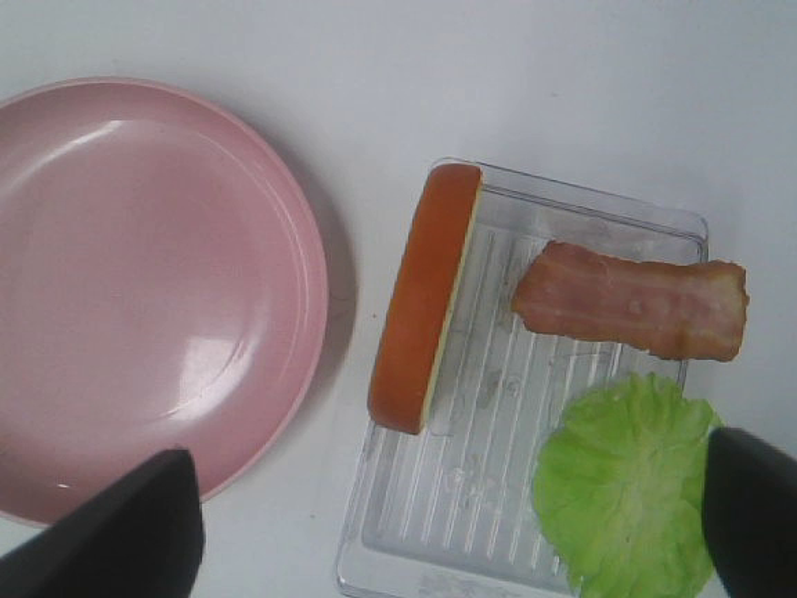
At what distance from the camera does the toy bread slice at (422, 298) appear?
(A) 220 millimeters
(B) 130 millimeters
(A) 220 millimeters

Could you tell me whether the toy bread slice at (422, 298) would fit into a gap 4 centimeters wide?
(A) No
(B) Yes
(B) Yes

